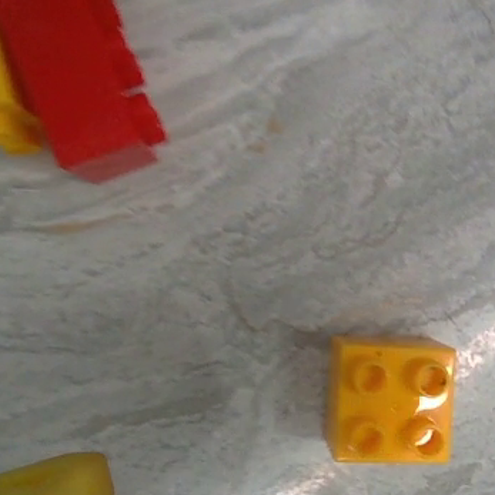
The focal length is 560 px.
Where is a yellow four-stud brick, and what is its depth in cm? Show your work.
Pixel: (391, 397)
Opposite edges: (390, 462), (393, 339)
Apparent span = sqrt((393 - 390)**2 + (462 - 339)**2) = 123 px
Physical span ~ 3.2 cm
Depth = focal length * physical span / apparent span = 560 * 3.2 / 123 = 14.6 cm
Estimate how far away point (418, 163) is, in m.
0.166
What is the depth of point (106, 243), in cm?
15.7
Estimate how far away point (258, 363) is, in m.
0.162
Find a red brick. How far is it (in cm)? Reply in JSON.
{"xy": [64, 44], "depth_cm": 12.4}
